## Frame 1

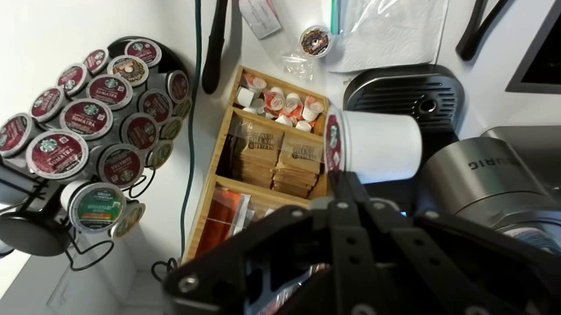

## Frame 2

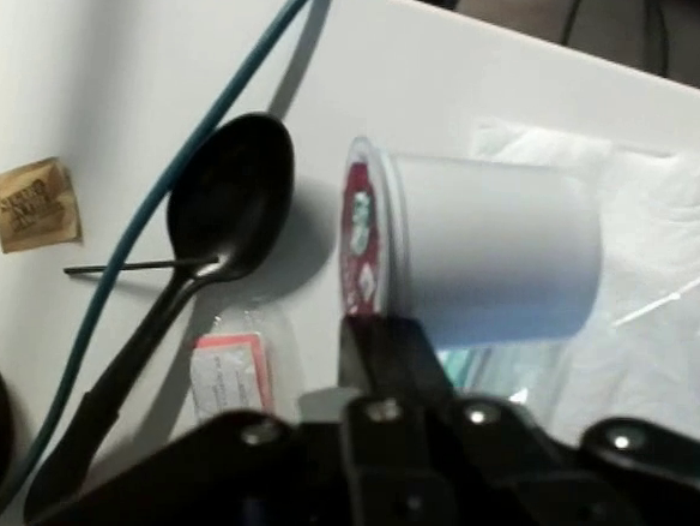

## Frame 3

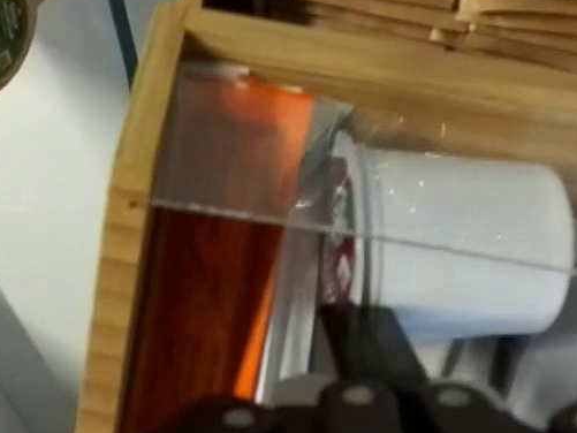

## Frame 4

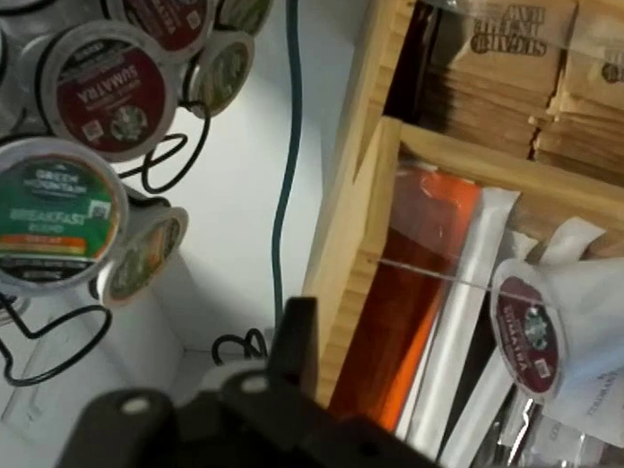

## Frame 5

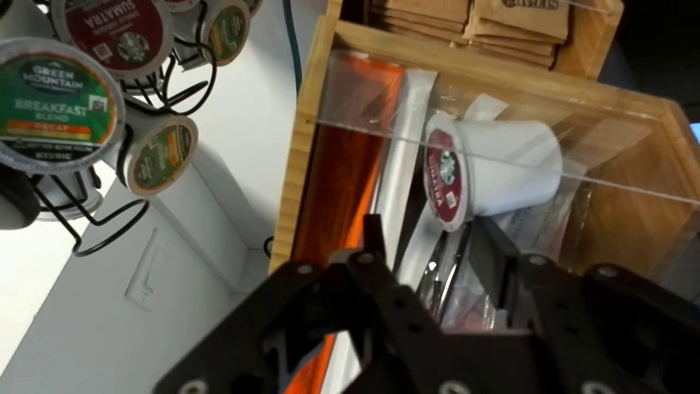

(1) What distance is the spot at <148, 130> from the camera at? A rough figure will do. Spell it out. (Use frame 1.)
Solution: four hundred eight millimetres
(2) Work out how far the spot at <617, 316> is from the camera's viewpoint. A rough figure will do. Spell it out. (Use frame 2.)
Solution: four hundred twenty-eight millimetres
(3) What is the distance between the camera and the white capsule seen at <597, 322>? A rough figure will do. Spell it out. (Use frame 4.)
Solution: two hundred six millimetres
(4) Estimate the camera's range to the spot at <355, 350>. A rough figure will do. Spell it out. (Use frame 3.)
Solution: one hundred forty-six millimetres
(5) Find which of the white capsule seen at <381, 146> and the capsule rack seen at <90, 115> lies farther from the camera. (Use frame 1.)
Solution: the capsule rack
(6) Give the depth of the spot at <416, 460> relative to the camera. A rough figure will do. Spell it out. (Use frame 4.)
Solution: eighty-eight millimetres
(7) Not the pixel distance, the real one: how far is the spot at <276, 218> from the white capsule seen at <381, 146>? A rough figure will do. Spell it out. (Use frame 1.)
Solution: eighty-one millimetres
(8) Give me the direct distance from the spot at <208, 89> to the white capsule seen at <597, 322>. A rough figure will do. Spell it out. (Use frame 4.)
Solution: two hundred twenty-eight millimetres
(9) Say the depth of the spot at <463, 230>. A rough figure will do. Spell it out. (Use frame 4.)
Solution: two hundred twenty-six millimetres
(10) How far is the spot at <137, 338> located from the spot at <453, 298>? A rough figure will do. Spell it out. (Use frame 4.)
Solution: seven hundred twenty-seven millimetres
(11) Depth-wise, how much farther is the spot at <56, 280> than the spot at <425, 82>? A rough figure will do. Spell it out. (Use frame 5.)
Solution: three hundred five millimetres
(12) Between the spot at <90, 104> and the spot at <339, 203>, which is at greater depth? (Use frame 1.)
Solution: the spot at <90, 104>
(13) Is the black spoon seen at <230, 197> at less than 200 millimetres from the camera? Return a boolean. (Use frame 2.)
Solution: false
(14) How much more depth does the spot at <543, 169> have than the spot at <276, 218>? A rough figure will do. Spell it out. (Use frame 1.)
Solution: four hundred forty-three millimetres
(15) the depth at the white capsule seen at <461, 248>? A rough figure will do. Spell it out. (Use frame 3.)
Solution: one hundred seventy-one millimetres
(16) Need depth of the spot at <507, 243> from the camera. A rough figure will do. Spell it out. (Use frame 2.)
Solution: one hundred seventy-eight millimetres
